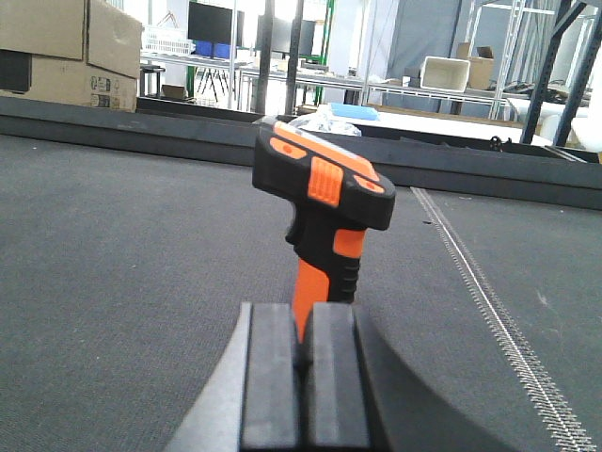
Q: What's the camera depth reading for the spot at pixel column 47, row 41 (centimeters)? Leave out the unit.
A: 91.3
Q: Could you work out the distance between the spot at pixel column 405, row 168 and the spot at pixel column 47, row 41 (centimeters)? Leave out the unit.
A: 74.0
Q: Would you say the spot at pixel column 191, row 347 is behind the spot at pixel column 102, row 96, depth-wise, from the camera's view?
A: No.
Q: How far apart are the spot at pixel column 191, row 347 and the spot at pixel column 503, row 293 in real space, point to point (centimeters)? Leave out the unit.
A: 35.1
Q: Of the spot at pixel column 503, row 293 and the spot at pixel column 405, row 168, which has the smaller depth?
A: spot at pixel column 503, row 293
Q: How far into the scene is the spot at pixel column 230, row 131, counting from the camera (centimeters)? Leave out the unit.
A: 91.7
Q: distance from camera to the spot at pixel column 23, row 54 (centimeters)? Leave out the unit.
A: 92.5
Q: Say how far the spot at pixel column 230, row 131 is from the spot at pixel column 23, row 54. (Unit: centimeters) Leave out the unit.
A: 43.7
